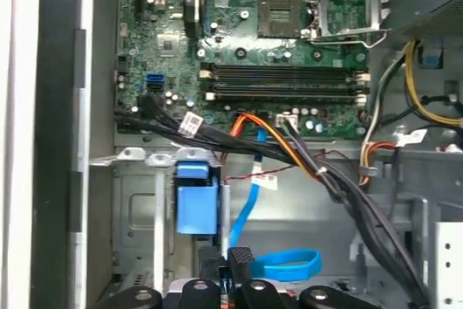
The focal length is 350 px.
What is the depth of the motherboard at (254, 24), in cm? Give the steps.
Physical span ≈ 23.9 cm
Edges: (119, 19), (372, 29)
Span in pixels = √((372 - 119)² + (29 - 19)²) = 253 px
Depth = focal length × physical span / span in pixels = 350 × 23.9 / 253 = 33.1 cm
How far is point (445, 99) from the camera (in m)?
0.345
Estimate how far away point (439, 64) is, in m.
0.349
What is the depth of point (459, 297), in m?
0.187
